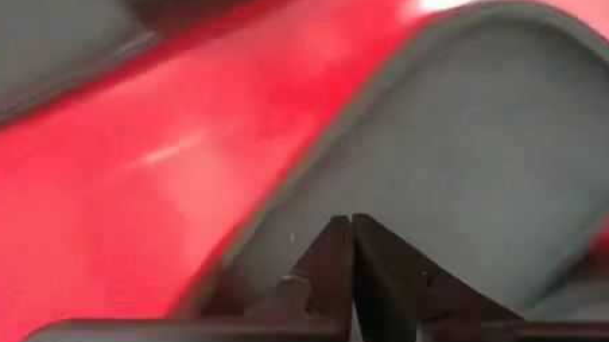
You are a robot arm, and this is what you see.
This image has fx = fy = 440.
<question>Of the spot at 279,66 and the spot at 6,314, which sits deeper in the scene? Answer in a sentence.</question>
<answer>It would be the spot at 6,314.</answer>
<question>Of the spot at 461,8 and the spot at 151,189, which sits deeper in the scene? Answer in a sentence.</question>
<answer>It would be the spot at 151,189.</answer>
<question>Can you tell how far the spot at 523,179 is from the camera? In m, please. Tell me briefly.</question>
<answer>Roughly 0.154 meters.</answer>
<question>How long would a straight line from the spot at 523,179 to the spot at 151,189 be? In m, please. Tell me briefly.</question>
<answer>Approximately 0.137 meters.</answer>
